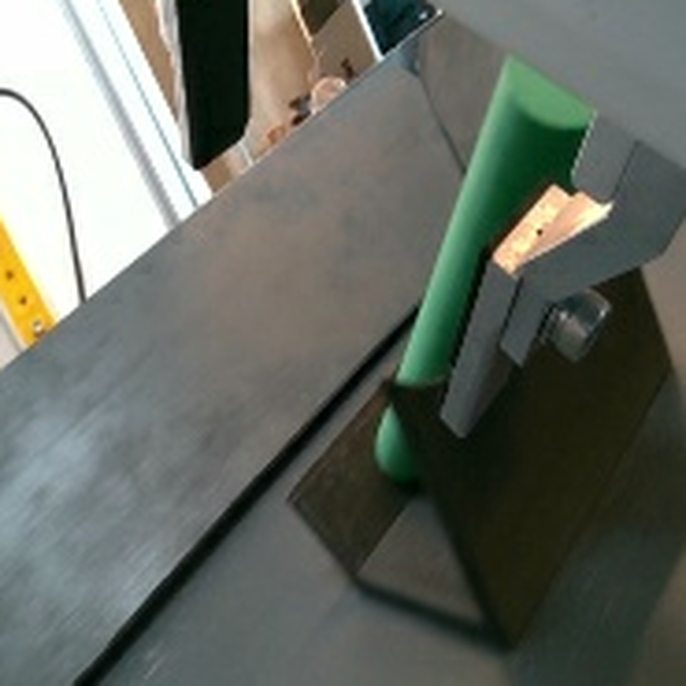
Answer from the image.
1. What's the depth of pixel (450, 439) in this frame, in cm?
17.2 centimetres
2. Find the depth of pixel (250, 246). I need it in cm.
49.3 centimetres
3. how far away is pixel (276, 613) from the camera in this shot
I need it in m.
0.268 metres
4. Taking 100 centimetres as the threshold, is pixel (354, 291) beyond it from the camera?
Nope
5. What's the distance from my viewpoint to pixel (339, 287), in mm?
473 millimetres
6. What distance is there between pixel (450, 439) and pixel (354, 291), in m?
0.304 metres
